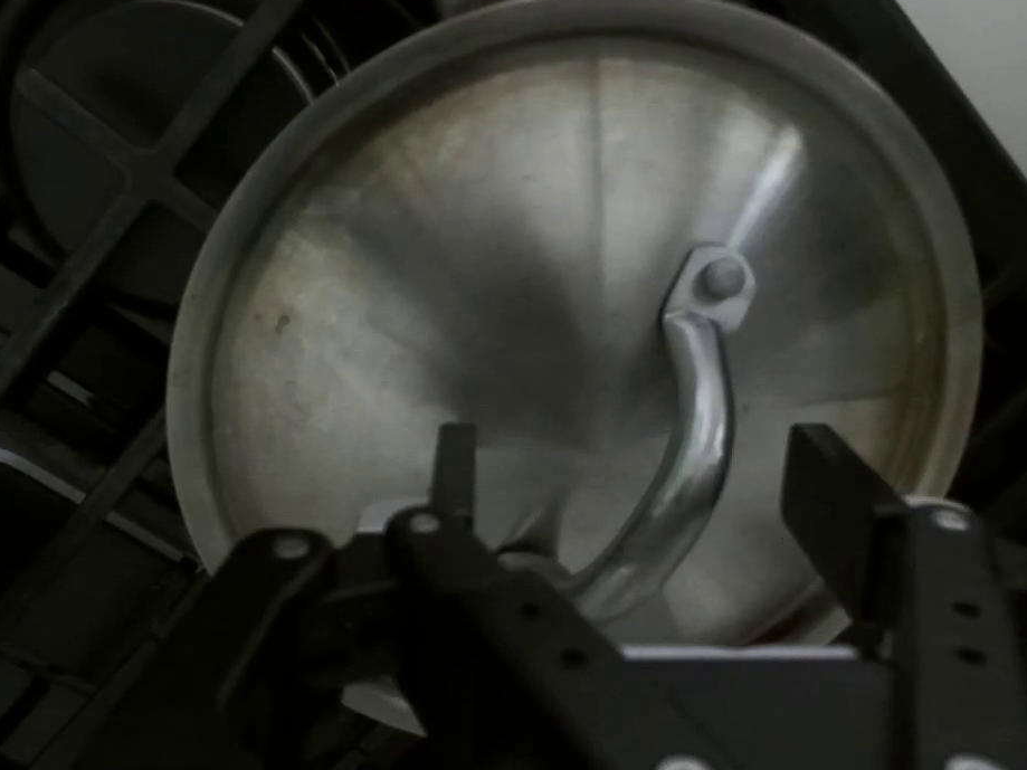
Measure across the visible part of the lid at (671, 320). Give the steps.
Physical size ≈ 18.5 cm
Opposite edges: (207, 239), (979, 375)
Apparent size = √((979 − 207)² + (375 − 239)²) = 784 px
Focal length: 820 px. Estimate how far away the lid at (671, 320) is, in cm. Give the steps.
Depth = focal length × physical size / apparent size = 820 × 18.5 / 784 = 19.3 cm
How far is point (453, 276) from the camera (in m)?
0.182
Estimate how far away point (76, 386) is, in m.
0.316
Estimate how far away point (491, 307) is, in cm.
18.4
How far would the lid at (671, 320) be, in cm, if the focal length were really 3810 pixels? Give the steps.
Depth = focal length × physical size / apparent size = 3810 × 18.5 / 784 = 89.9 cm
